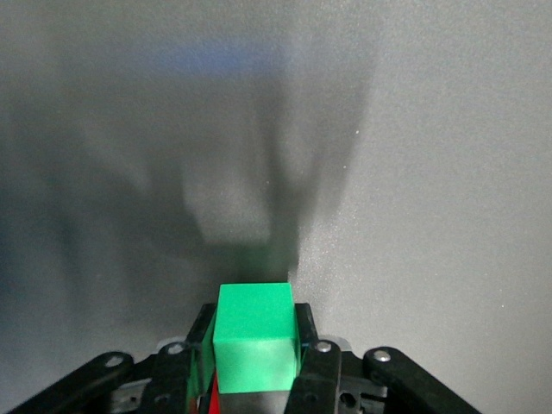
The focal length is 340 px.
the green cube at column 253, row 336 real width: 3 cm.
